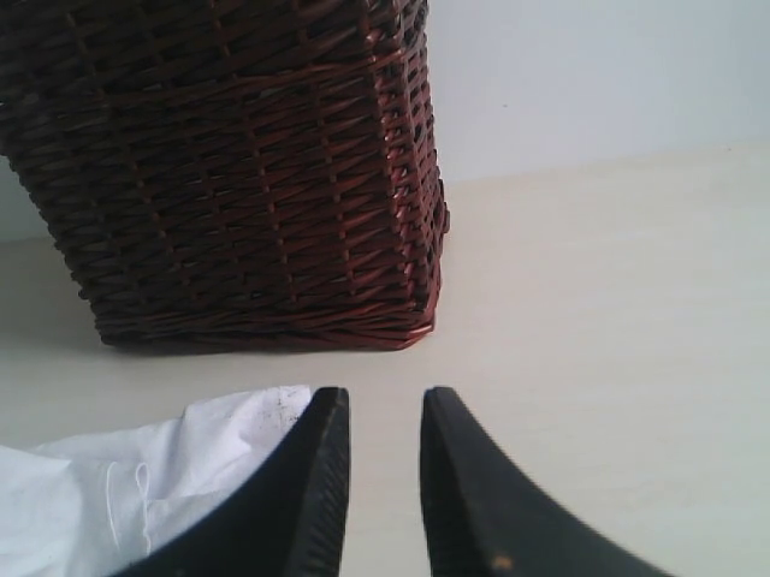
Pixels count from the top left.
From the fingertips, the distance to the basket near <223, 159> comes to 28.0 centimetres.
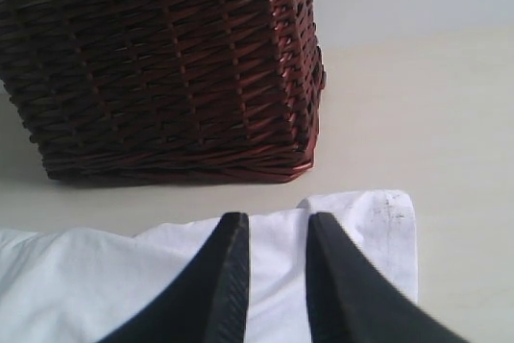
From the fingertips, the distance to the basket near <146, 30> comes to 28.0 centimetres.
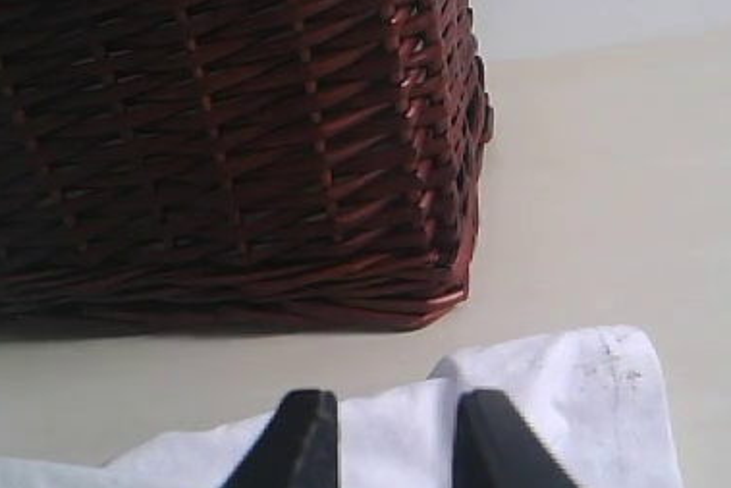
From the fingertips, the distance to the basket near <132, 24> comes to 28.7 centimetres.
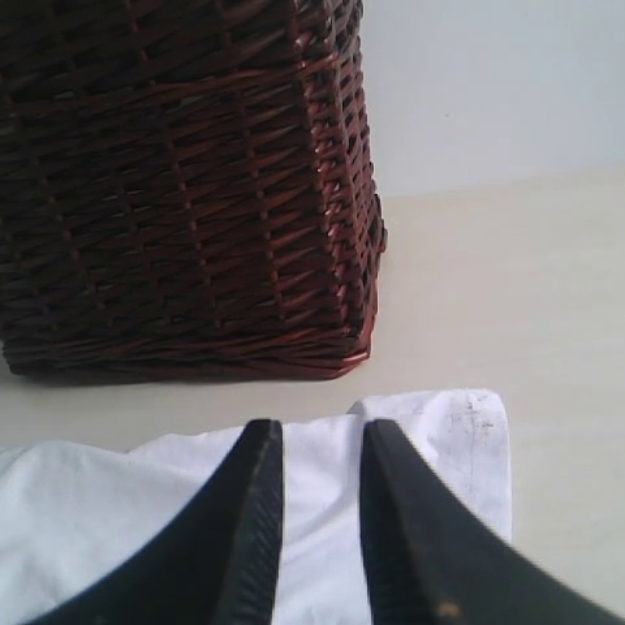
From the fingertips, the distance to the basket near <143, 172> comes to 28.0 centimetres.
